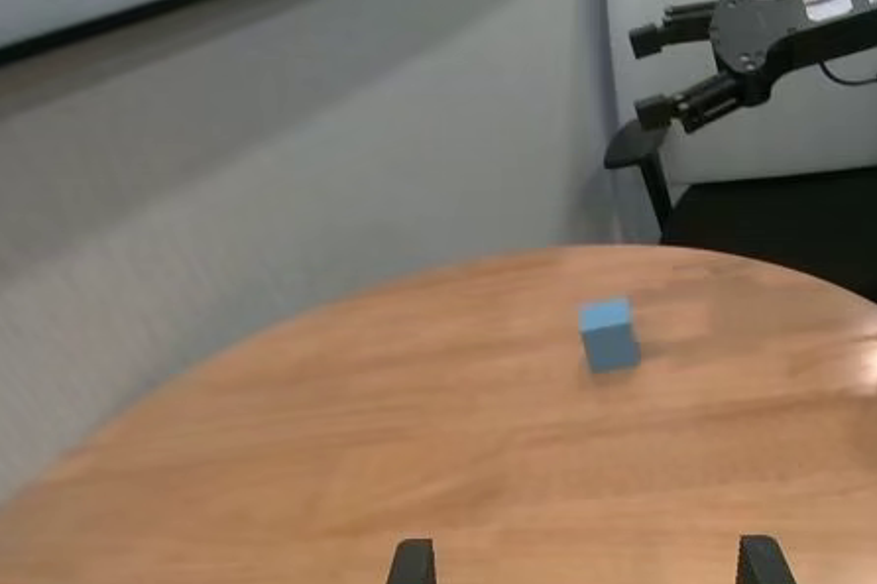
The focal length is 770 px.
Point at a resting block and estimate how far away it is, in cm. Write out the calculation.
Location: (606, 321)
Opposite edges: (601, 302), (616, 368)
Apparent span = sqrt((616 - 601)**2 + (368 - 302)**2) = 68 px
Real span ~ 4.0 cm
Distance from the camera = focal length * real span / apparent span = 770 * 4.0 / 68 = 45.3 cm
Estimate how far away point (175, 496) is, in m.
0.462
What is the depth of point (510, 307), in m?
0.558
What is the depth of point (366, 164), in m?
0.843
